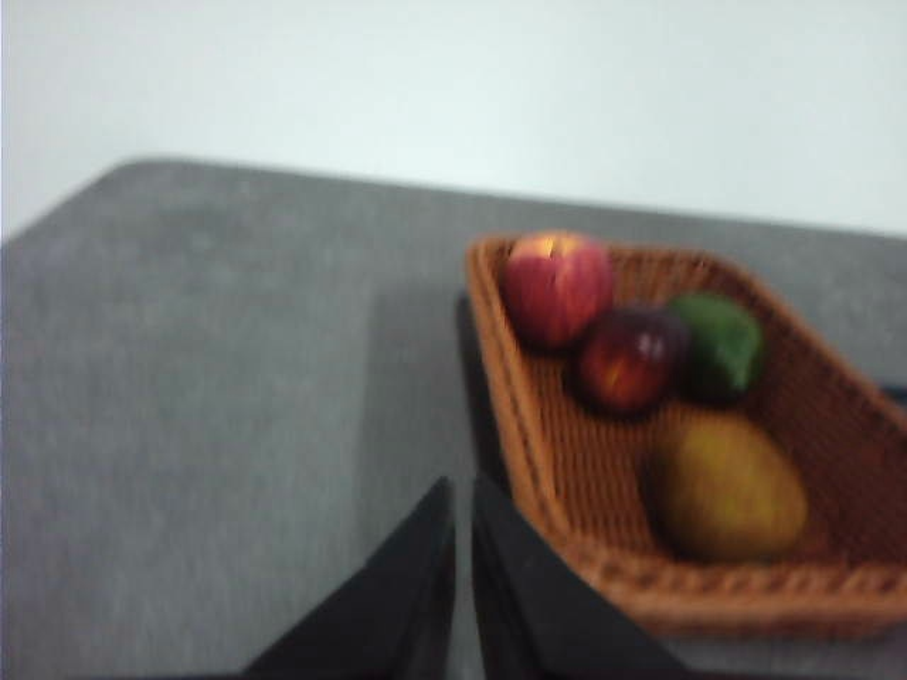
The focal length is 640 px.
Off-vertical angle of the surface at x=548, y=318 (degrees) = 5
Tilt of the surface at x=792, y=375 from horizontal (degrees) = 66
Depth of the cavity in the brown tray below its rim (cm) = 5.4
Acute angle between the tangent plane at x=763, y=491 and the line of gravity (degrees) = 71
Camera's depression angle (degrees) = 30
